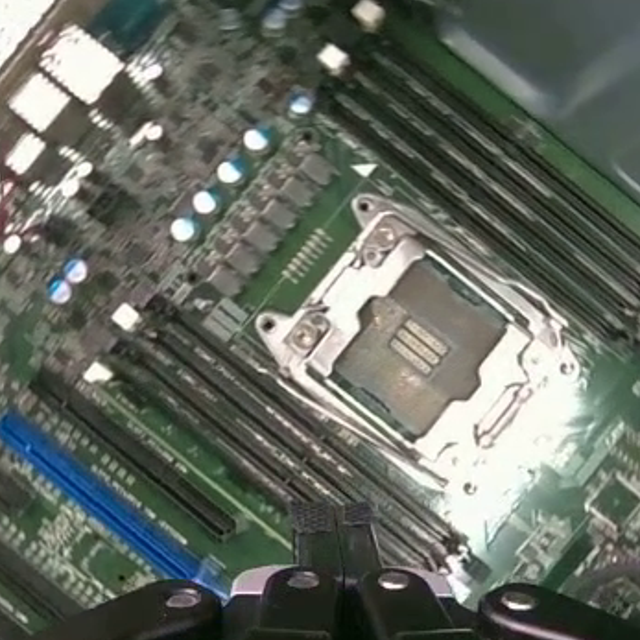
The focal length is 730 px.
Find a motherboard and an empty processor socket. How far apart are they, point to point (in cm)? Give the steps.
Motherboard: pixel (266, 244), depth ≈ 26.1 cm
Empty processor socket: pixel (425, 342), depth ≈ 26.4 cm
Offset in the image plane ≈ 6.7 cm
Depth offset = 26.4 − 26.1 = 0.3 cm
Distance = √(offset in the image plane² + depth offset²) = √(6.7² + 0.3²) = 6.7 cm
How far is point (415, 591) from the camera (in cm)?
10.8
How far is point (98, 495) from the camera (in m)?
0.258
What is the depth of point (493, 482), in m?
0.265
